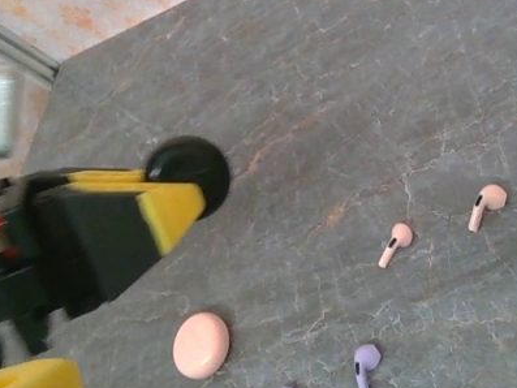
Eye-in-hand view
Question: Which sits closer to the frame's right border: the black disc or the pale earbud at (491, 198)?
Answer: The pale earbud

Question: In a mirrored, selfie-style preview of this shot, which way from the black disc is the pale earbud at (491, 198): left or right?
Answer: Left

